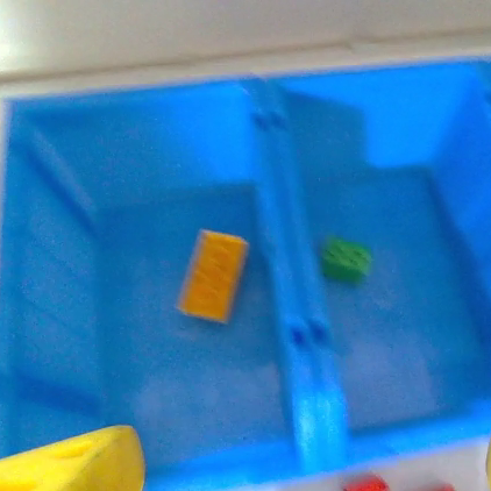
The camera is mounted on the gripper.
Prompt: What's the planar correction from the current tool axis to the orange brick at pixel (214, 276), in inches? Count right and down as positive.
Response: -3, 3

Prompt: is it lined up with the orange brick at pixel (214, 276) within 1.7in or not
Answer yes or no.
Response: no

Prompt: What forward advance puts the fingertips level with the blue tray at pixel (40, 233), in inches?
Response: 7

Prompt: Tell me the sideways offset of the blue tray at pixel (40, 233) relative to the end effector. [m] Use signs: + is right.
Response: -0.16

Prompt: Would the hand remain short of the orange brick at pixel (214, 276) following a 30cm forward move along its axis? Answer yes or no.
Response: no

